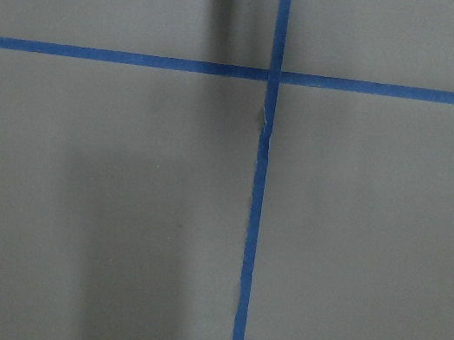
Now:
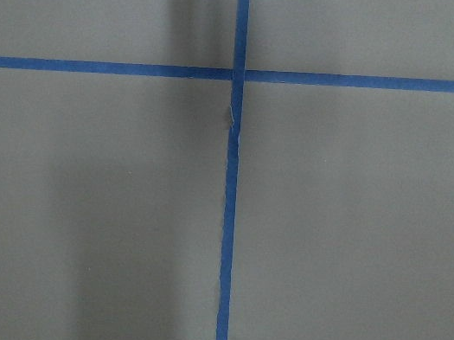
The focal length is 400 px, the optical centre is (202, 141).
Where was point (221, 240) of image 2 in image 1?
[245, 241]
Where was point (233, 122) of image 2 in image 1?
[265, 123]
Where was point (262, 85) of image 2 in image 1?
[298, 88]
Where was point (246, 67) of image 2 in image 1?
[283, 69]
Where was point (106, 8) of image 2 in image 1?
out of view
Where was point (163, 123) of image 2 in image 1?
[195, 119]
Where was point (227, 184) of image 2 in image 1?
[255, 185]
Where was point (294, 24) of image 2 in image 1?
[334, 29]
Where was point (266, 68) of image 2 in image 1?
[303, 72]
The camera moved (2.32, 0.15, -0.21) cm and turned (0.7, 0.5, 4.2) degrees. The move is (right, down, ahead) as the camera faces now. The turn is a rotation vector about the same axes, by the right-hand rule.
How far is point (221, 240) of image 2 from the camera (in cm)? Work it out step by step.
In image 1: (245, 241)
Lens distortion: small
Corrected for the turn = (245, 241) rotated by (-0.7, -0.5, -4.2) degrees = (249, 243)
Disparity in x = 249 - 221 = 28 px
Pixels from centre = 249 - 202 = 47 px
Depth = (focal length × move right - pixels from centre × move ahead) / disparity = (400 × 2.32 - 47 × (-0.21)) / 28 = (928 - (-9.87)) / 28 = 937.87 / 28 = 33.5 cm
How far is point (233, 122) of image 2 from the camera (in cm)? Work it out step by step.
In image 1: (265, 123)
Lens distortion: small
Corrected for the turn = (265, 123) rotated by (-0.7, -0.5, -4.2) degrees = (260, 123)
Disparity in x = 260 - 233 = 27 px
Pixels from centre = 260 - 202 = 58 px
Depth = (focal length × move right - pixels from centre × move ahead) / disparity = (400 × 2.32 - 58 × (-0.21)) / 27 = (928 - (-12.18)) / 27 = 940.18 / 27 = 34.8 cm
